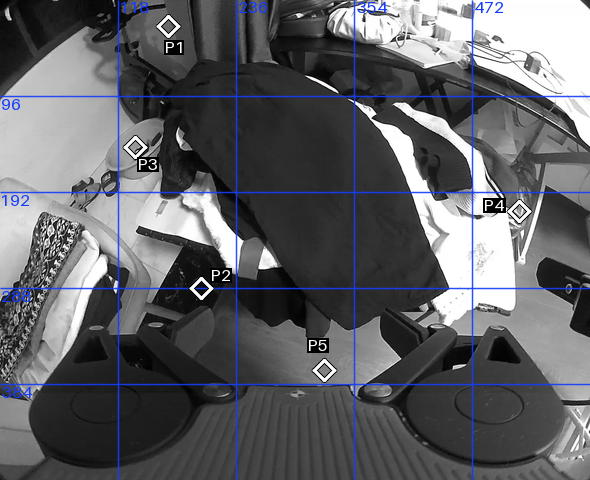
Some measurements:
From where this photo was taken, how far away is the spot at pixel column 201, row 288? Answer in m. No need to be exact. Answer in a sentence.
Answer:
The spot at pixel column 201, row 288 has a depth from the camera of 1.09 m.
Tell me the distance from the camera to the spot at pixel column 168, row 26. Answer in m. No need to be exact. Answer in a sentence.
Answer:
The distance between the lens and the spot at pixel column 168, row 26 is 1.16 m.
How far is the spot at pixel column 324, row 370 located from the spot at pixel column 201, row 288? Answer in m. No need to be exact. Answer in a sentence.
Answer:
The vector from the spot at pixel column 324, row 370 to the spot at pixel column 201, row 288 has a length of 0.59 m.
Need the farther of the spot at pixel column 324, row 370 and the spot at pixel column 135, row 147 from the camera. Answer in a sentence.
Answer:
Comparing how far the spot at pixel column 324, row 370 and the spot at pixel column 135, row 147 are from the camera, the farther is the spot at pixel column 135, row 147.
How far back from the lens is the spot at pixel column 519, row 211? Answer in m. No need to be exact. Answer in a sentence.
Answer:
The z-distance from the camera to the spot at pixel column 519, row 211 is 0.85 m.
